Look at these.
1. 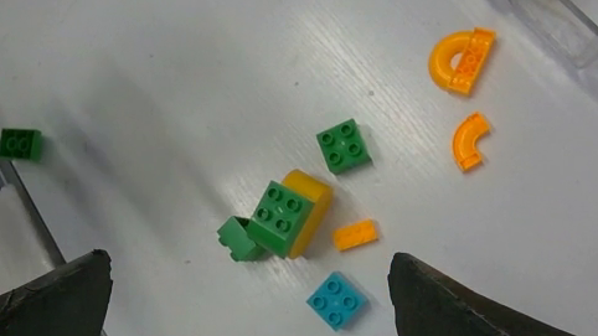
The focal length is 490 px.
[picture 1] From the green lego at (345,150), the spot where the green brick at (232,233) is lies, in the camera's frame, 9 cm to the left, 6 cm down and 1 cm forward.
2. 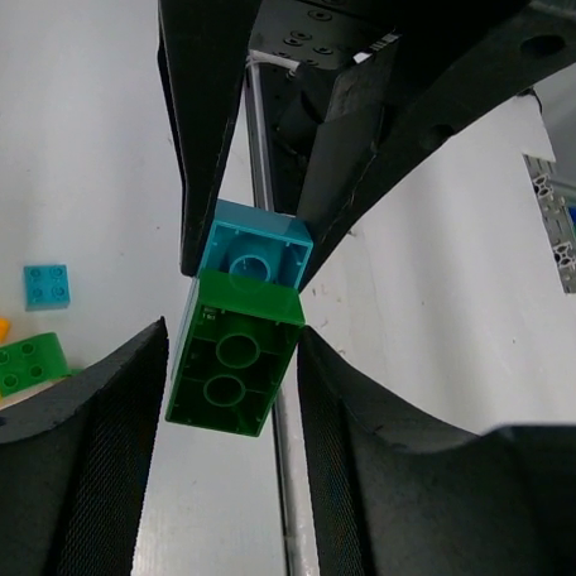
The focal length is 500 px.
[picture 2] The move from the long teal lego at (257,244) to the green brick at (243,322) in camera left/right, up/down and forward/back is 0 cm to the left, 2 cm down and 1 cm back.
